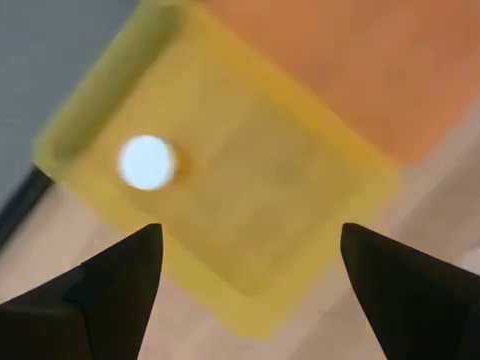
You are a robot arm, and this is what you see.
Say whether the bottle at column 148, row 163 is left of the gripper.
Yes
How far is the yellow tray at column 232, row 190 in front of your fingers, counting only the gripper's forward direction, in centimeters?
20.6 centimeters
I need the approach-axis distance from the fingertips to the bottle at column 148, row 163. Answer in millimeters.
155 millimeters
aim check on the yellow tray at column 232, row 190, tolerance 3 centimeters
No
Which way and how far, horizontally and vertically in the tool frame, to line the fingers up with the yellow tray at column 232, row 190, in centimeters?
Left by 0.3 centimeters / down by 6.2 centimeters
